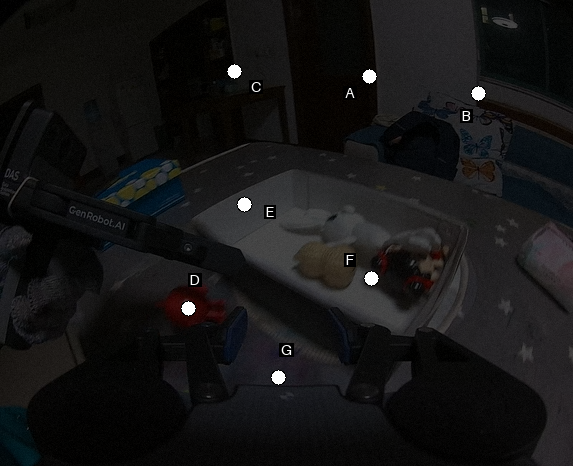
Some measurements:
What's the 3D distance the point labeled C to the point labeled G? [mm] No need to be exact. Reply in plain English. The distance is about 3201 millimetres.
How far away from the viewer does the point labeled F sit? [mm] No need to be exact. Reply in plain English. The camera is 297 millimetres from the point labeled F.
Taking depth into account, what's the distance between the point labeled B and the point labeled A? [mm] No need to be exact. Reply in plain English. roughly 901 millimetres
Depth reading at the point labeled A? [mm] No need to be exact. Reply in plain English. It's 1688 millimetres away.
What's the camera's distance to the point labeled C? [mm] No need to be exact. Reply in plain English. Approximately 2522 millimetres.
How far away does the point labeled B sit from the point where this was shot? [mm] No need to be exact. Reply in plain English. Approximately 1372 millimetres.
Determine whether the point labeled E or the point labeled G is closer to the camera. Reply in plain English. The point labeled G is in front.
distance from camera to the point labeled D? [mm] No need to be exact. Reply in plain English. Somewhere near 242 millimetres.
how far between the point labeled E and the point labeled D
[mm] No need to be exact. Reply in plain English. My estimate is 180 millimetres.
